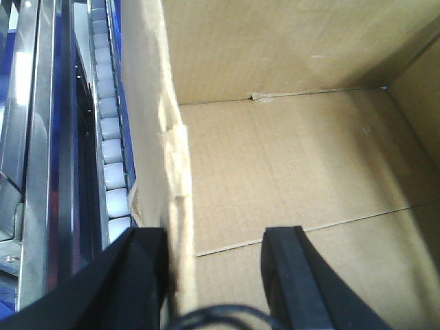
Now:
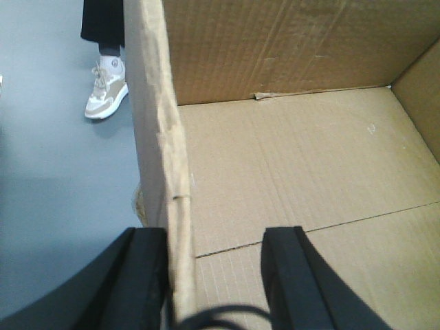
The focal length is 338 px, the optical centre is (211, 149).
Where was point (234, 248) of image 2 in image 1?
[230, 247]
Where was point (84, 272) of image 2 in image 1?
on the gripper
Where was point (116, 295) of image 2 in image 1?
on the gripper
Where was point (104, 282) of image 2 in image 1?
on the gripper
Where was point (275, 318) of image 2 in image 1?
on the gripper
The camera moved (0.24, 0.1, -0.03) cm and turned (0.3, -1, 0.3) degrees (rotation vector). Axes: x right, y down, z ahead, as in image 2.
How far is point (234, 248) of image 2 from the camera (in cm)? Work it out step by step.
Match in image 1: (230, 247)
Lens distortion: small
Corrected for the turn = (230, 247) rotated by (-0.3, 1, -0.3) degrees = (236, 249)
Disparity in x = 236 - 234 = 2 px, too small to triangulate
Estimated depth ≈ 28.8 cm
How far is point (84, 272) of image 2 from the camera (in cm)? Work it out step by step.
Match in image 1: it moves with the camera, so can't triangulate
Estimated depth ≈ 8.3 cm
